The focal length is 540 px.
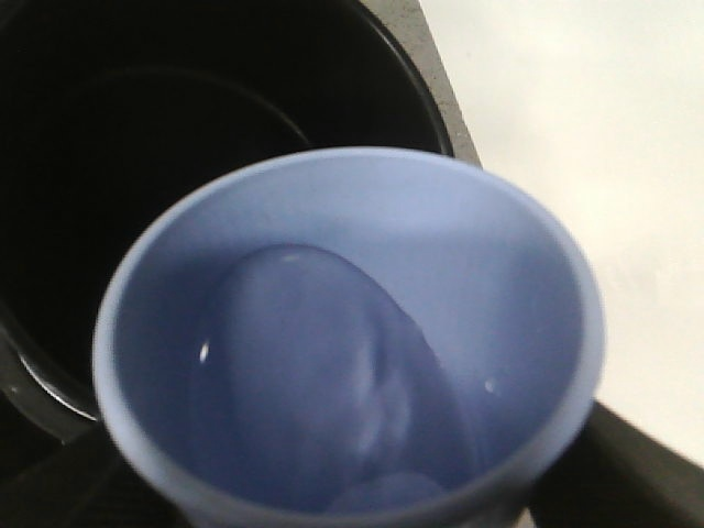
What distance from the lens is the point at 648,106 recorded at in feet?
1.073

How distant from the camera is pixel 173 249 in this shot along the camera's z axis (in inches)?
4.25

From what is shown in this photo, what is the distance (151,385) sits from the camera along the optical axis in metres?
0.098

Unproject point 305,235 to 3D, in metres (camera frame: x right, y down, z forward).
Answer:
(-0.013, -0.004, 0.141)

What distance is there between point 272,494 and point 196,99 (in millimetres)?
215

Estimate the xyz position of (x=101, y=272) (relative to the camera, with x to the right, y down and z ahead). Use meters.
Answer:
(-0.121, 0.009, 0.258)

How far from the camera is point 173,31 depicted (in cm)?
25.2

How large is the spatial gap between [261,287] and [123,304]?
0.141 ft

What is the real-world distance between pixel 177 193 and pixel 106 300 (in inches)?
7.76

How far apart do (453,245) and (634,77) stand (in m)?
0.259

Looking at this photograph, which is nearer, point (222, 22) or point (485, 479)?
point (485, 479)

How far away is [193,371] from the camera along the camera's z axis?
11.9cm

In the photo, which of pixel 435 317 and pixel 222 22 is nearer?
pixel 435 317

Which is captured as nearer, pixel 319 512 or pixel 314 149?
pixel 319 512

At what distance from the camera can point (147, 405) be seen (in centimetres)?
9.4

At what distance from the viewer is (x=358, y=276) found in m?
0.146

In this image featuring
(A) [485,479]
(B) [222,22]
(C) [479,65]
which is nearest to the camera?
(A) [485,479]

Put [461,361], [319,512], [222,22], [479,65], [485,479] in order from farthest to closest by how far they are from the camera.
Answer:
[479,65]
[222,22]
[461,361]
[319,512]
[485,479]

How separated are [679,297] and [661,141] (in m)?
0.103

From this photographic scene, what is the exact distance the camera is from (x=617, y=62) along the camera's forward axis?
1.089 feet

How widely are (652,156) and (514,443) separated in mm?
288

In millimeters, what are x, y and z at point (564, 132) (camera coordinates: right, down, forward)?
(144, -83, 375)

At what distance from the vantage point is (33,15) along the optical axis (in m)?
0.197
